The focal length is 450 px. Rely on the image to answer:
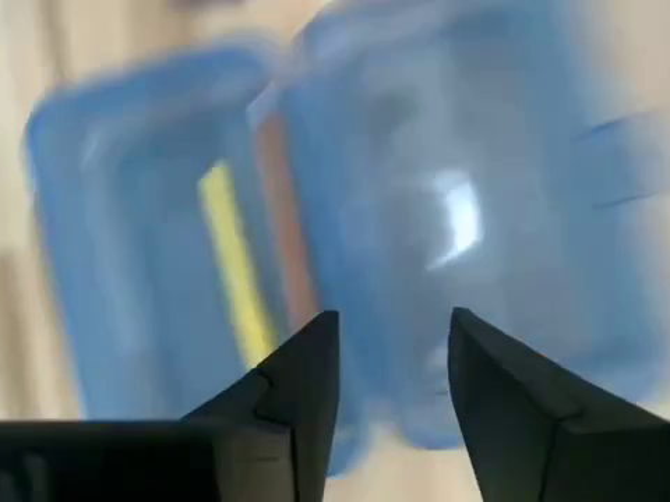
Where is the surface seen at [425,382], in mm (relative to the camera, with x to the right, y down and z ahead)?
(47, 68, 233)

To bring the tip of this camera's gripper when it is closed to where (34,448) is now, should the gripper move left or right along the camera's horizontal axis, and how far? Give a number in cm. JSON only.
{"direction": "left", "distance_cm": 3.7}

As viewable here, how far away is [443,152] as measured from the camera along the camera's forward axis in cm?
23.3

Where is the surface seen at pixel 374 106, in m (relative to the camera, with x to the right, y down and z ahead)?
(0.021, -0.077, 0.240)

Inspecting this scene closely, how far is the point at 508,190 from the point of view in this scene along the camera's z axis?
227 mm

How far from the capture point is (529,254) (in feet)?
0.73

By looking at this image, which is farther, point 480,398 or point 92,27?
point 92,27

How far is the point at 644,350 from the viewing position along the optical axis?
21.2cm

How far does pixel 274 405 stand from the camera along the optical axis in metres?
0.06

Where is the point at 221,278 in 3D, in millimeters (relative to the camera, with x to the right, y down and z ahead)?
(-63, 15, 256)

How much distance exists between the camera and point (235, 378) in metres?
0.25

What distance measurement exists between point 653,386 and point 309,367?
8.42 inches

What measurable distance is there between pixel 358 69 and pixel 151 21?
0.13 metres

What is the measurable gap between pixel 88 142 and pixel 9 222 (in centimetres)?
7.3

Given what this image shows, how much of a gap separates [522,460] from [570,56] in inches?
8.76

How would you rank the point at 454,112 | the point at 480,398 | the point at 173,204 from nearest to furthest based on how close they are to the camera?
1. the point at 480,398
2. the point at 454,112
3. the point at 173,204

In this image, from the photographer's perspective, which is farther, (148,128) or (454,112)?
(148,128)

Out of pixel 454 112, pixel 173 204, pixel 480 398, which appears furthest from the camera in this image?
pixel 173 204

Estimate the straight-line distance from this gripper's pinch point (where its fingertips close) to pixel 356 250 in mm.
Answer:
133

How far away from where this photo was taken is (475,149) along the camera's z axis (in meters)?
0.23

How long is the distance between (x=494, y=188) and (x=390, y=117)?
0.216ft

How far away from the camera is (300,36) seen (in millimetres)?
251

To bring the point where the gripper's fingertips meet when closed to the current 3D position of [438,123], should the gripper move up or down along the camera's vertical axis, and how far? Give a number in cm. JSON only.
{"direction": "up", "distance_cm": 8.5}

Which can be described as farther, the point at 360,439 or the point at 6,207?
the point at 6,207

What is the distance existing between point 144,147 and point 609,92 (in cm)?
25.2

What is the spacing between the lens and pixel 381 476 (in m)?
0.24

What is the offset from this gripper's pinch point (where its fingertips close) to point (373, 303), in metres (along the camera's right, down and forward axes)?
(0.006, 0.008, 0.129)
